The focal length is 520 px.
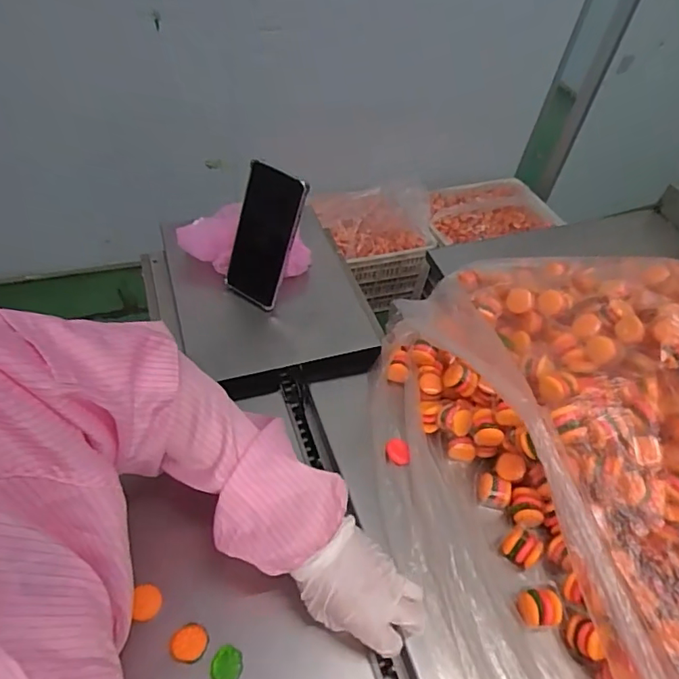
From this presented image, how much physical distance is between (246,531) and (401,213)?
4.706 ft

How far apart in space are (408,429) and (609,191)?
6.210 ft

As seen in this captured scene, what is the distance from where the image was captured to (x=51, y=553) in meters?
0.282

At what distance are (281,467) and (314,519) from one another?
0.047 metres

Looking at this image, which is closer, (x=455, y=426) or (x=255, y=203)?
(x=455, y=426)

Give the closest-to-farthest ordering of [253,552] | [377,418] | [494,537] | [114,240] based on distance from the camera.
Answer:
[253,552] → [494,537] → [377,418] → [114,240]

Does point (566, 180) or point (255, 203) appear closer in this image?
point (255, 203)

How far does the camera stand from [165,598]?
458mm

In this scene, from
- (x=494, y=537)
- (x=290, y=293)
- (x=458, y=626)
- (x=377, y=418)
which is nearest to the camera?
(x=458, y=626)

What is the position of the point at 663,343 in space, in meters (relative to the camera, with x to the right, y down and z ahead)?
(0.319, 0.004, 0.510)

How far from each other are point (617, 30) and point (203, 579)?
76.60 inches

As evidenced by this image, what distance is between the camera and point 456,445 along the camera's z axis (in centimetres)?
56.4

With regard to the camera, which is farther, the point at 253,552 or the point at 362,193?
the point at 362,193

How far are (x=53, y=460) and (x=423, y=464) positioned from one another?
0.366 m

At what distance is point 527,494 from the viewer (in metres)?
0.524

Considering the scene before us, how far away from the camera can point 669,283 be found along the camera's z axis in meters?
0.599

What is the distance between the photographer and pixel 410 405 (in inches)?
23.28

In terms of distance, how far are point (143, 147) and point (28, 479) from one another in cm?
167.8

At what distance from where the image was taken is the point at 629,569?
42.2cm

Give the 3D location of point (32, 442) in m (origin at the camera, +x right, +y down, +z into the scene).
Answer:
(-0.179, 0.060, 0.302)

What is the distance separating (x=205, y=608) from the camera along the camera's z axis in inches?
18.11

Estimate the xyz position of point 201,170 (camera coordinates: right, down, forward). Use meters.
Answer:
(-0.477, -0.587, 1.794)

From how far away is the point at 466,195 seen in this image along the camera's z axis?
71.69 inches
